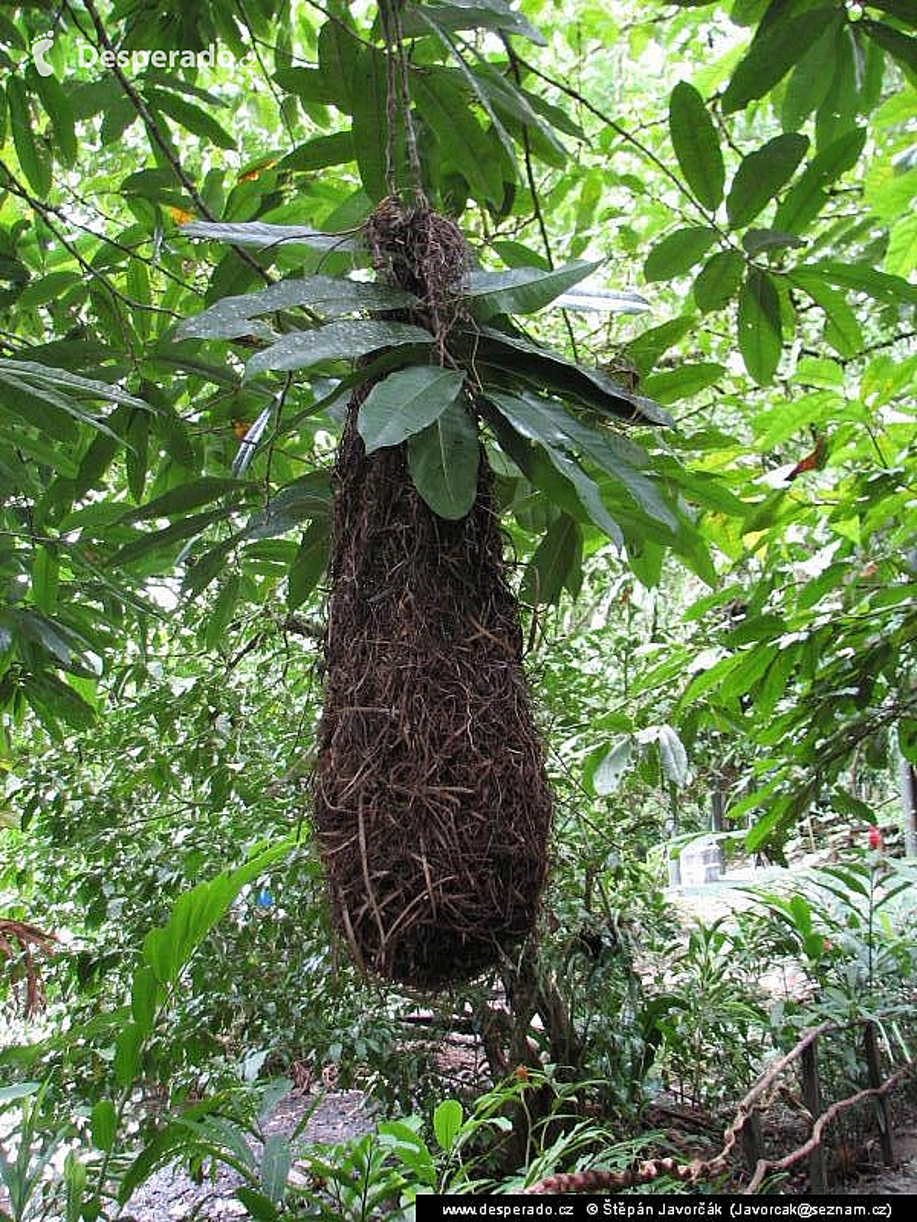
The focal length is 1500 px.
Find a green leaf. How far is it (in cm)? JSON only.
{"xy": [289, 298], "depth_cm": 144.7}
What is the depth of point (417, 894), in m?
1.625
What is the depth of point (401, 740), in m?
1.658
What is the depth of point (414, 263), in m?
1.622
